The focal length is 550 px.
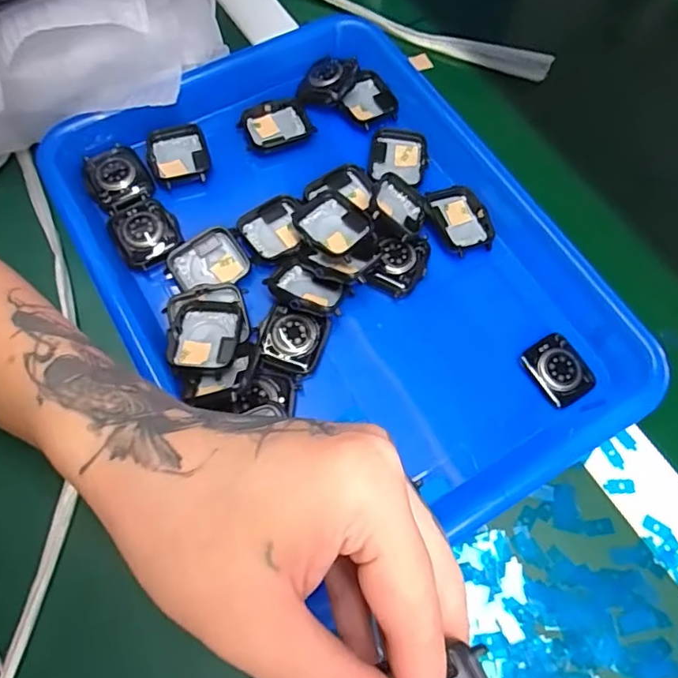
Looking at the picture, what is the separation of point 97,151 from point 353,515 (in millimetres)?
318

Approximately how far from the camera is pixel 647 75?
2127 millimetres

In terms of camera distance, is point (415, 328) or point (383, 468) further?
point (415, 328)

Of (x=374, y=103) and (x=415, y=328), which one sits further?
(x=374, y=103)

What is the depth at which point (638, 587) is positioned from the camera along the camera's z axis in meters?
0.283

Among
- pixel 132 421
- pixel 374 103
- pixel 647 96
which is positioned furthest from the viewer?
pixel 647 96

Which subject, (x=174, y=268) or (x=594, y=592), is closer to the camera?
(x=594, y=592)

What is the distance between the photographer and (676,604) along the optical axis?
28.1cm

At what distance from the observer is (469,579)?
27.9cm

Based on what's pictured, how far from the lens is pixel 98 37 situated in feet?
1.045

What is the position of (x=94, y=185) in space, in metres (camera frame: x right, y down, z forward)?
(-0.156, -0.098, 0.347)

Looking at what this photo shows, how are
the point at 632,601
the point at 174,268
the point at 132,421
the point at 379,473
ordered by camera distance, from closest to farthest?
the point at 379,473 → the point at 132,421 → the point at 632,601 → the point at 174,268

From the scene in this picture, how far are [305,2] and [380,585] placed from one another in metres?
0.478

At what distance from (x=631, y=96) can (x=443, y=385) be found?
94.49 inches

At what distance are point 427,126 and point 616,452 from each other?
237mm

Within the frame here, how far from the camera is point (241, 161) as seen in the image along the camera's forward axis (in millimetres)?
377

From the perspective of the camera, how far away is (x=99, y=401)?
0.174m

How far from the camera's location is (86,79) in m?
0.337

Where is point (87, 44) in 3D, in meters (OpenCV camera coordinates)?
(-0.148, -0.173, 0.319)

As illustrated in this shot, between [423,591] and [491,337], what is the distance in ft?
0.695

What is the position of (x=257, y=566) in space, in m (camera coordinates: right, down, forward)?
(-0.022, 0.060, 0.145)

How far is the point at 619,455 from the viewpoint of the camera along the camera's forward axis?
30.8 cm

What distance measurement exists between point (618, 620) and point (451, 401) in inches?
5.33
